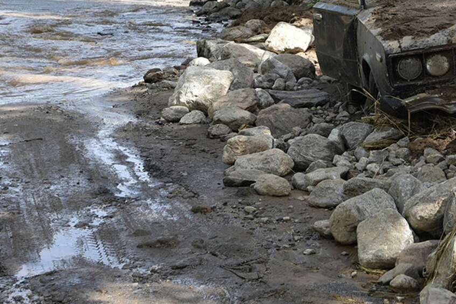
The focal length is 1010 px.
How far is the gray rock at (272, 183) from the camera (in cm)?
718.0
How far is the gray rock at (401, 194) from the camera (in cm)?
637.5
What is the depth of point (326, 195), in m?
6.867
